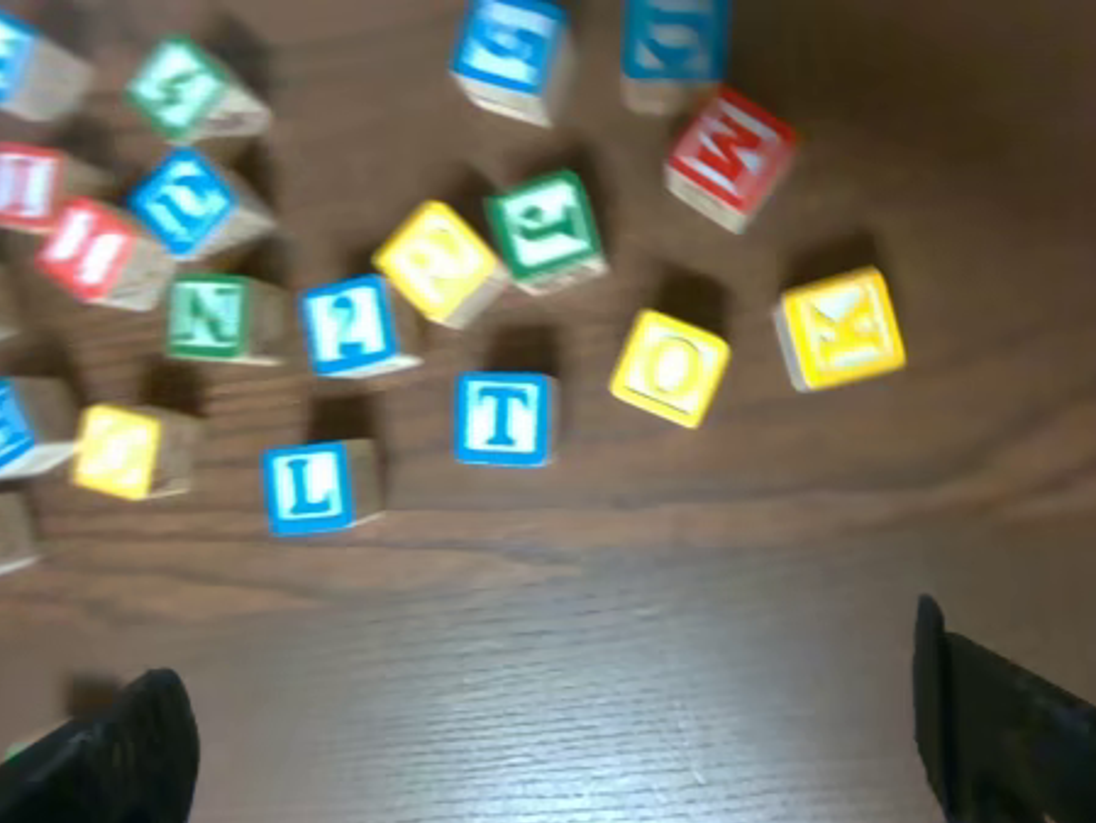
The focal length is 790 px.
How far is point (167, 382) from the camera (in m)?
0.319
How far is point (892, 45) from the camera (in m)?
0.268
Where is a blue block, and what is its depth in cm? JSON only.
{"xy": [501, 399], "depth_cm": 26.4}
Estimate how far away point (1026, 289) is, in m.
0.263
